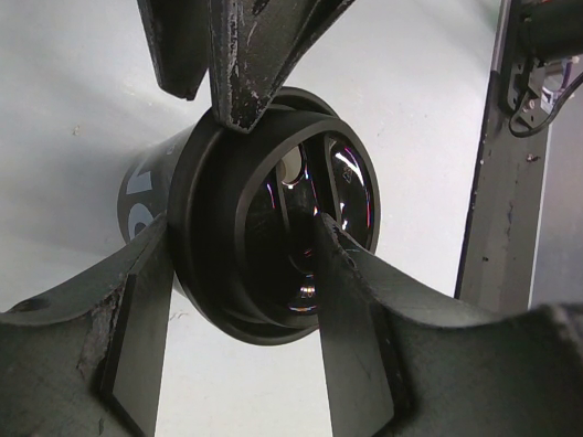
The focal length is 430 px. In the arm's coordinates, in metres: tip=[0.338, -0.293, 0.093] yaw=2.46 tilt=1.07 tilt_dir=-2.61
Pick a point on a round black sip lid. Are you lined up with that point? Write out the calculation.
Round black sip lid: pixel (248, 193)
Spot straight below the gripper: (243, 226)
Gap right in the image ≈ -0.012 m
Gap up in the image ≈ 0.011 m
Image right, in the arm's axes = (cos(yaw), sin(yaw)) = (cos(2.46), sin(2.46)) = (-0.777, 0.630)
Image up, in the arm's axes = (-sin(yaw), cos(yaw)) = (-0.630, -0.777)
Move = gap right * image right + gap up * image up = -0.012 * (-0.777, 0.630) + 0.011 * (-0.630, -0.777) = (0.002, -0.016) m
New position = tip + move = (0.338, -0.293) + (0.002, -0.016) = (0.340, -0.309) m
Distance to move = sqrt(0.002^2 + (-0.016)^2) = 0.016 m
Lined up (within 0.02 m)? 0.016 < 0.02, so yes
